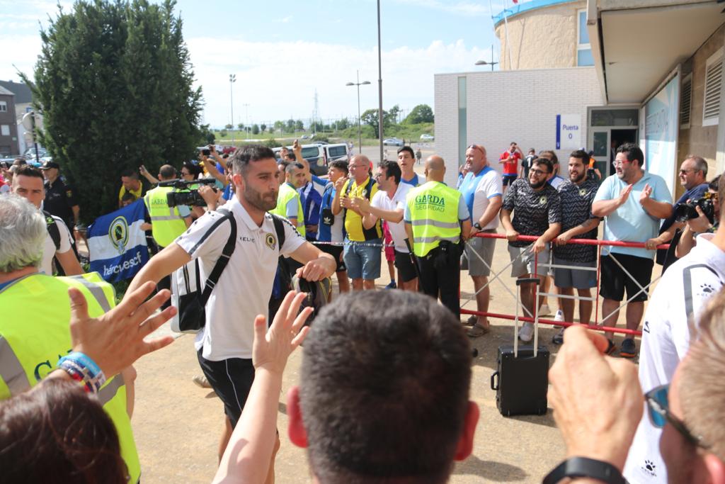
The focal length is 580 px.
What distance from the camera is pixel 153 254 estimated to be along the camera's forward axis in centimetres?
1010

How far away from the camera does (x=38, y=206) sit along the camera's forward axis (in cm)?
619

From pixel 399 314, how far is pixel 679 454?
594mm

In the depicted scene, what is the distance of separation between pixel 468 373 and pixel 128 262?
28.4ft

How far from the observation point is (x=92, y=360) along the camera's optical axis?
1.69m

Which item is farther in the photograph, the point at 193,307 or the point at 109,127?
the point at 109,127

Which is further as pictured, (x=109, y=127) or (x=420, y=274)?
(x=109, y=127)

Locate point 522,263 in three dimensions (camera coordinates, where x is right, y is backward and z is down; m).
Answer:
(1.90, -6.86, 0.26)

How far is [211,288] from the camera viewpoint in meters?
3.62

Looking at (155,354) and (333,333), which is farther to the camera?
(155,354)

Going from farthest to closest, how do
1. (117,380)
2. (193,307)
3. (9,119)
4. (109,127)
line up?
(9,119), (109,127), (193,307), (117,380)

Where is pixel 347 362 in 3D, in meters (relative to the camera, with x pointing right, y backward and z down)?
(-0.03, -1.08, 0.22)

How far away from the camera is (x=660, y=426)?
1.24 m

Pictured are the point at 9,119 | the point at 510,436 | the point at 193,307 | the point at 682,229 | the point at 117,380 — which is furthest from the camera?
the point at 9,119

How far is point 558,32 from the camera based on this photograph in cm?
3084

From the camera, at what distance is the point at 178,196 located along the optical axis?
219 inches

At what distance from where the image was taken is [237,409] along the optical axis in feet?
11.7

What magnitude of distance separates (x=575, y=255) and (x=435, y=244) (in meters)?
1.57

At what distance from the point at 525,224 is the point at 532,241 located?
0.70 ft

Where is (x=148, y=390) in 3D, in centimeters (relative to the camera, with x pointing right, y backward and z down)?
(-208, -564, 145)

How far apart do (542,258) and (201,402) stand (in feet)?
13.3

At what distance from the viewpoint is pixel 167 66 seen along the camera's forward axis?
10977 millimetres

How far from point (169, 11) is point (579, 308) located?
9382mm
